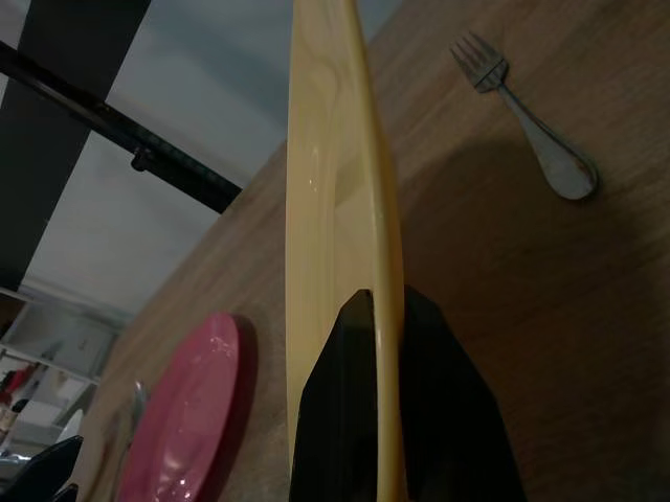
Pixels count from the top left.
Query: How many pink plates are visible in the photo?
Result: One pink plate
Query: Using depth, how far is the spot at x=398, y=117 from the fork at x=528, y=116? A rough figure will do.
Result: 127 mm
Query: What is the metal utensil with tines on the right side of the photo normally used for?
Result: It is normally used for picking up and eating food.
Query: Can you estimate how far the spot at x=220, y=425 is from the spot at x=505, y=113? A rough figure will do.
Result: 261 mm
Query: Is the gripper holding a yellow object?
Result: Yes, the gripper is holding a yellow object.
